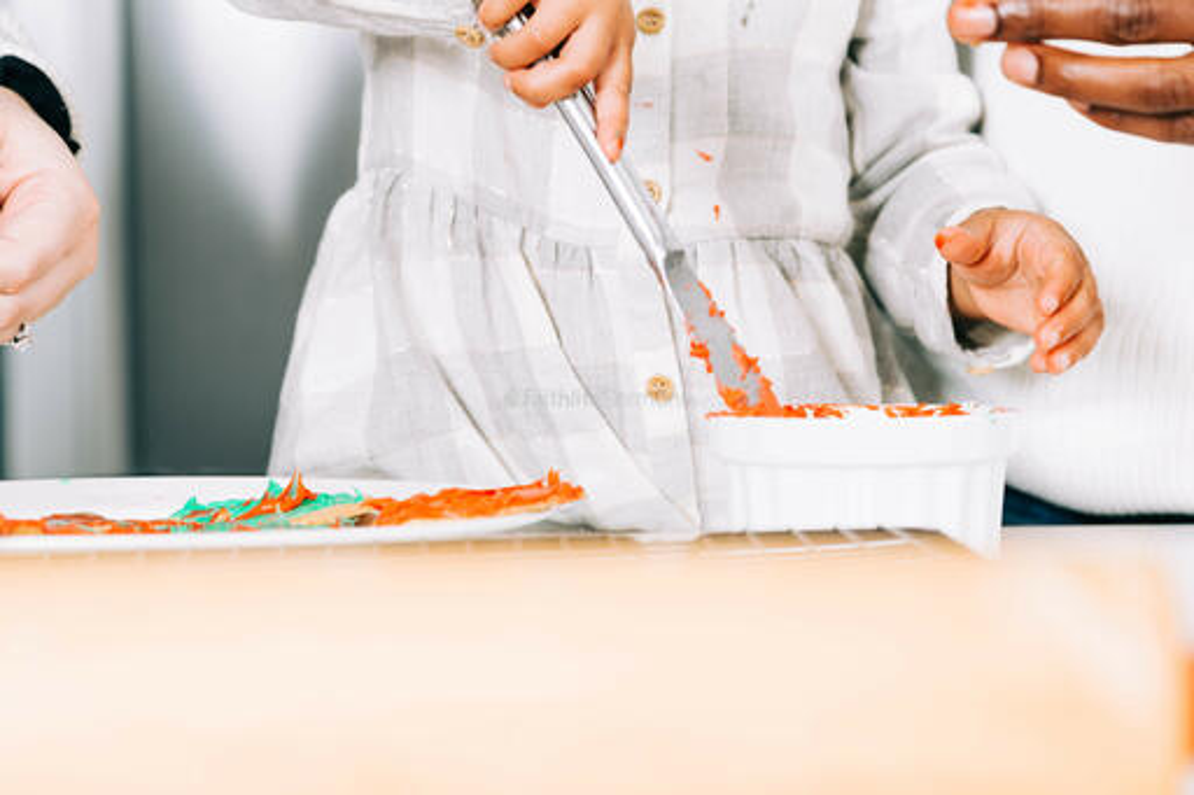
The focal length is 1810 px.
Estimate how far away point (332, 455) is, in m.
0.879
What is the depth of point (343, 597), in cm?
33.8
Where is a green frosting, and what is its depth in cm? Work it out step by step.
Position in the image: (248, 504)
Endpoints: (171, 518), (362, 500)
Size in the image = √((362 - 171)² + (518 - 500)²) = 192 px
Physical size ≈ 6.0 cm
Depth = focal length × physical size / size in the image = 1810 × 6.0 / 192 = 56.6 cm
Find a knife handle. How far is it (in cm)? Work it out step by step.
Position in the image: (616, 173)
Endpoints: (516, 15), (663, 276)
Size in the image = √((663 - 516)² + (276 - 15)²) = 300 px
Physical size ≈ 10.0 cm
Depth = focal length × physical size / size in the image = 1810 × 10.0 / 300 = 60.3 cm
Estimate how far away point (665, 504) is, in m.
0.872
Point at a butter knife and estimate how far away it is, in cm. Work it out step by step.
Position in the image: (656, 241)
Endpoints: (516, 17), (754, 404)
Size in the image = √((754 - 516)² + (404 - 17)²) = 454 px
Physical size ≈ 15.1 cm
Depth = focal length × physical size / size in the image = 1810 × 15.1 / 454 = 60.2 cm
